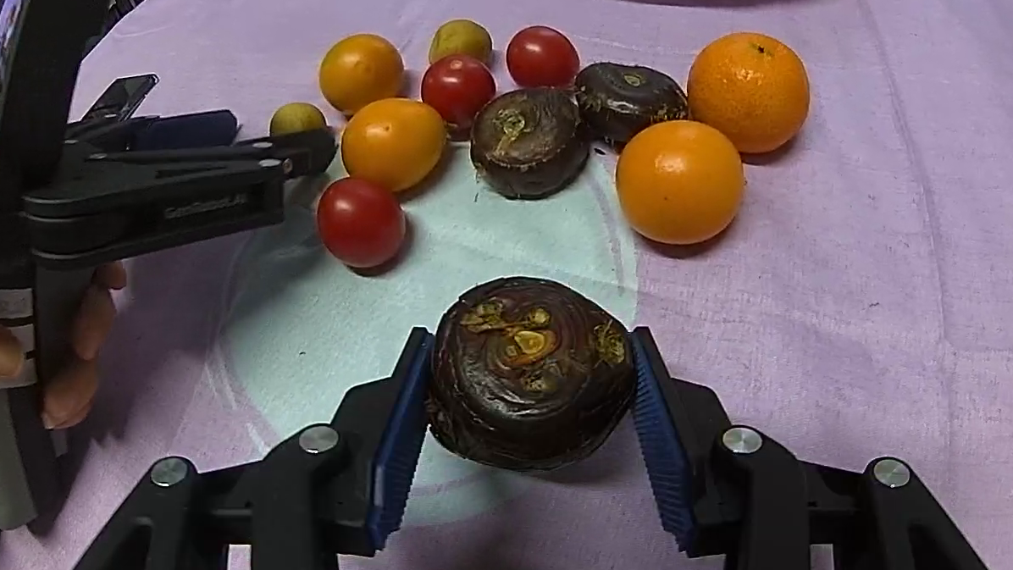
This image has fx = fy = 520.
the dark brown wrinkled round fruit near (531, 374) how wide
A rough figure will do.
4 cm
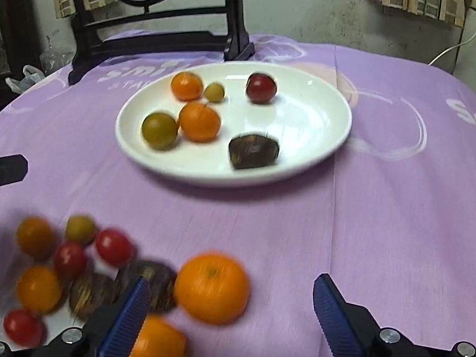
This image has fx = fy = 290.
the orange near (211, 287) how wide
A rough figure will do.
4 cm
